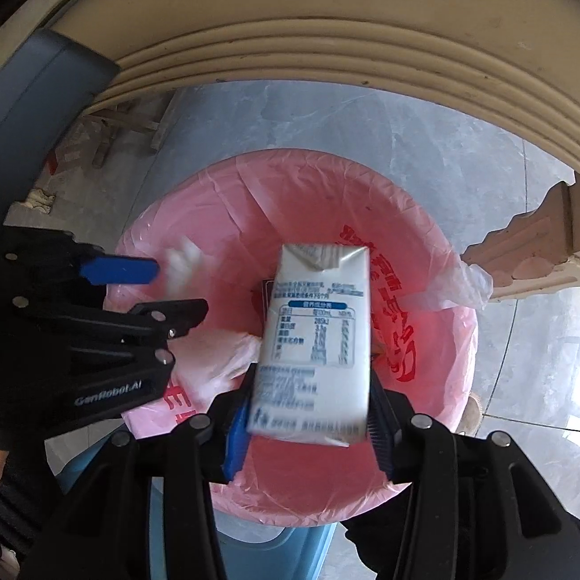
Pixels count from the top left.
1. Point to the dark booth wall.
No dark booth wall in view, so I can't say.
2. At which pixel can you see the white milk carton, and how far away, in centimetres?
313,338, 9.5 cm
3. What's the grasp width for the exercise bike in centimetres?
I don't see the exercise bike anywhere in the frame.
